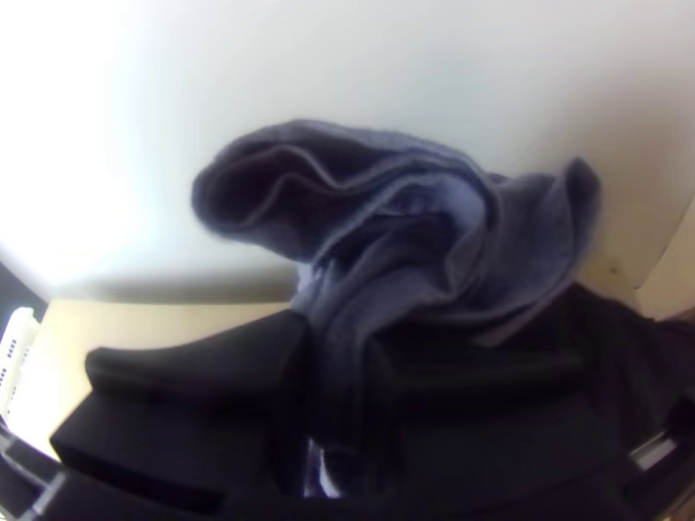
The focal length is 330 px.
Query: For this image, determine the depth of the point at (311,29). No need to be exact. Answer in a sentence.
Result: The depth is 26 cm.
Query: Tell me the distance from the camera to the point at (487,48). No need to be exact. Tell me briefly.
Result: Somewhere near 26 cm.
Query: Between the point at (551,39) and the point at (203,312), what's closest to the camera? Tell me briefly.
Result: The point at (551,39), by the look of it.
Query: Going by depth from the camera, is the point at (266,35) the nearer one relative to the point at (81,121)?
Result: yes
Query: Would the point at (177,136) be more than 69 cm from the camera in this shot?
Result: no
